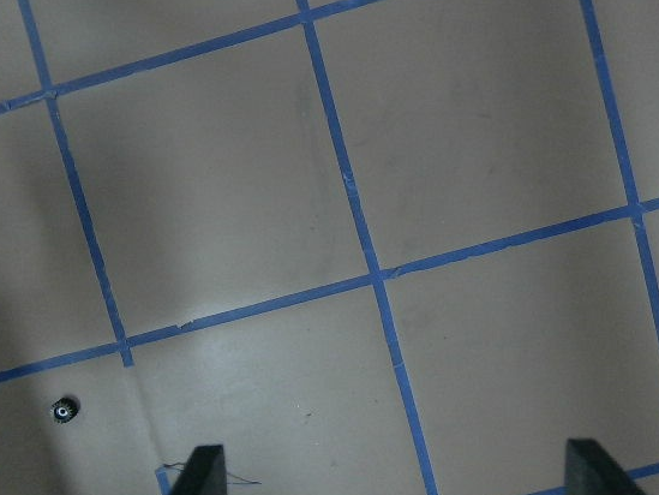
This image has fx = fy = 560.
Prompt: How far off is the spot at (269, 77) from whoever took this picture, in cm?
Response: 49.9

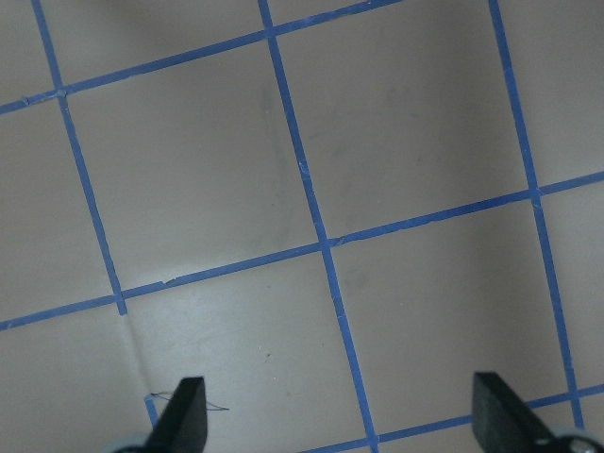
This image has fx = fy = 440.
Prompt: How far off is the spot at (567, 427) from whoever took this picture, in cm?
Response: 50.3

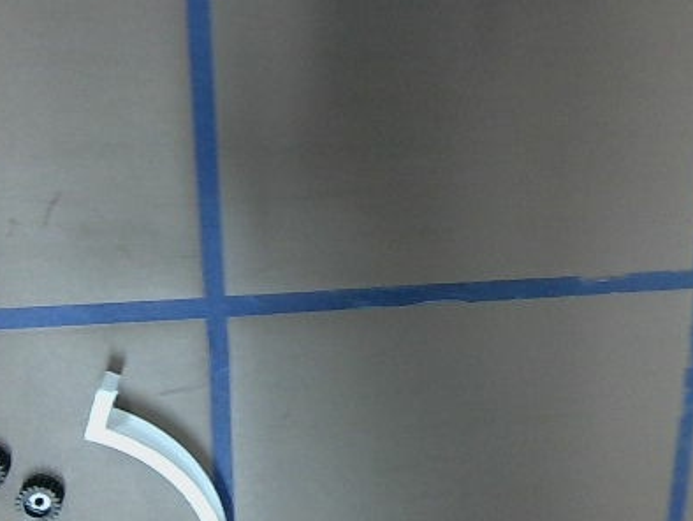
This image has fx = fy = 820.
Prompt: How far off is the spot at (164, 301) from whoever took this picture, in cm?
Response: 37.4

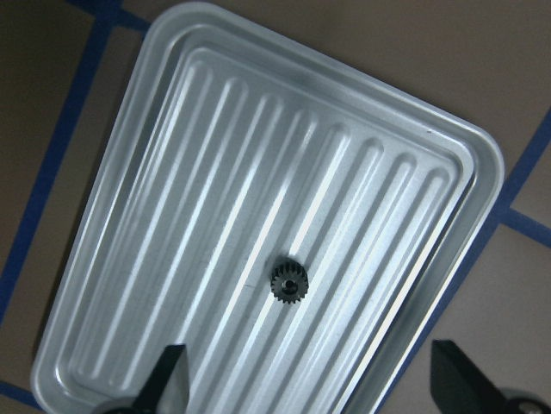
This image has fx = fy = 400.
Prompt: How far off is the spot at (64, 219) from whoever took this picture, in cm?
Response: 23.0

